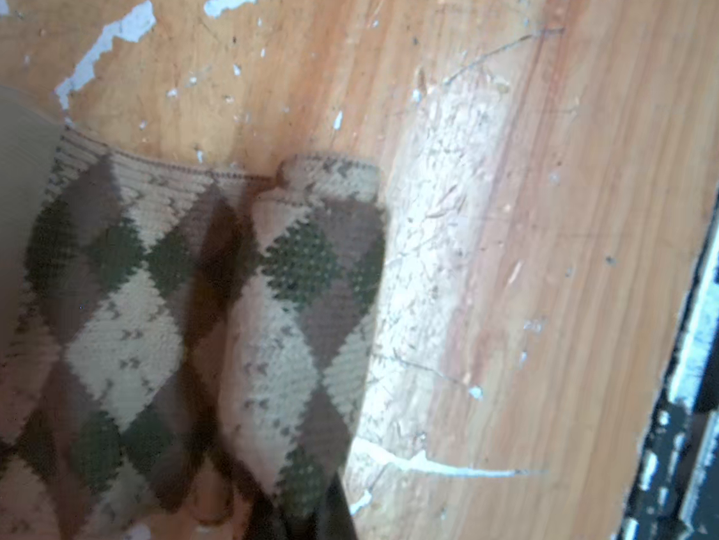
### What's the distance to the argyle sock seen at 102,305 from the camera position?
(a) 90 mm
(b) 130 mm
a

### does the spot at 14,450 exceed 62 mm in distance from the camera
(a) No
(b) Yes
b

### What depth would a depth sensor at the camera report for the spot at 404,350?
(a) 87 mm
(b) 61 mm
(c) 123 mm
c

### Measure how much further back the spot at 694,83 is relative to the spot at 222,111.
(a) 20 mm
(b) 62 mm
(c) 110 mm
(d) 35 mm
d

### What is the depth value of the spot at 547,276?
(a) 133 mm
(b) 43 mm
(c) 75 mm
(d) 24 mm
a

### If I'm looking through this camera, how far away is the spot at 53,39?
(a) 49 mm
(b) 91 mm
b

